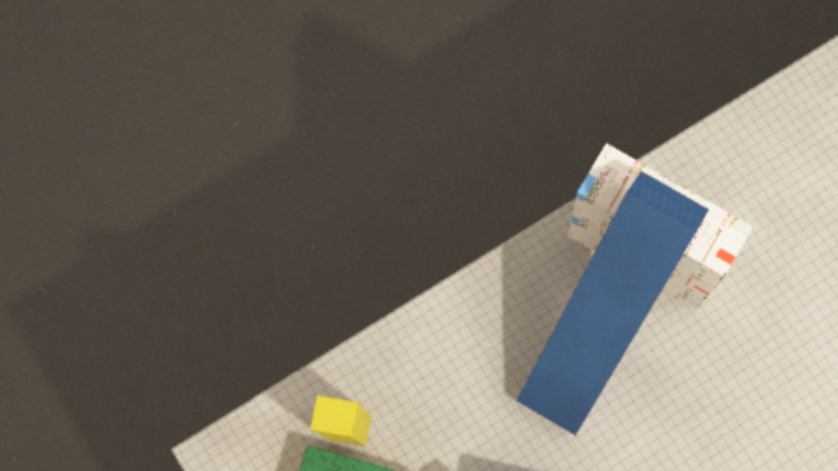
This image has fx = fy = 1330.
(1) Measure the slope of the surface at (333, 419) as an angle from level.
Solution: 0°.
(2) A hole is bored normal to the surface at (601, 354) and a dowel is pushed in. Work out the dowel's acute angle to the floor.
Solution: 40°.
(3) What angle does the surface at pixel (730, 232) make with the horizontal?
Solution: 0°.
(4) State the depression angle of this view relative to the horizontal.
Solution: 76°.
